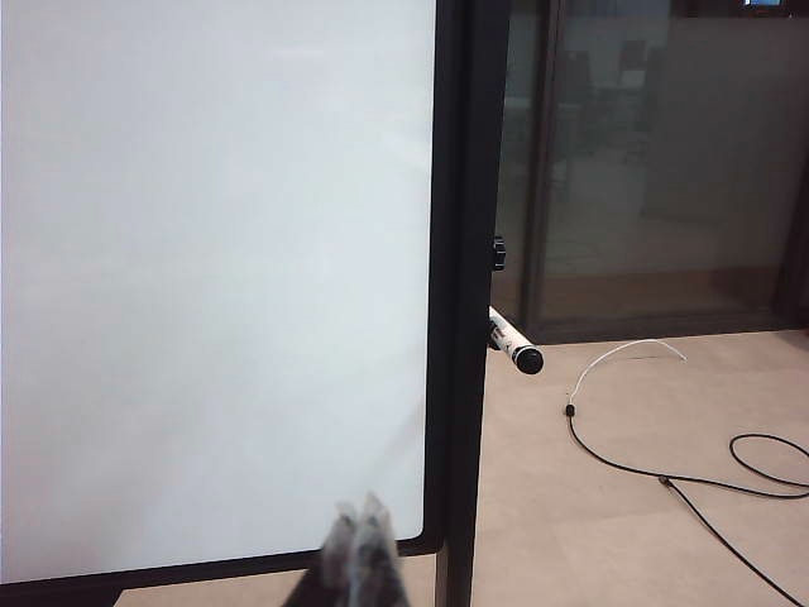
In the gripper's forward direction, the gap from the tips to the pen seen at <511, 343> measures eight inches.
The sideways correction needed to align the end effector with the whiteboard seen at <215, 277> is four inches left.
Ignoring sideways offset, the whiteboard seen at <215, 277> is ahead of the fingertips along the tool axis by nine inches.
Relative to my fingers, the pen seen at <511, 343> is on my right.
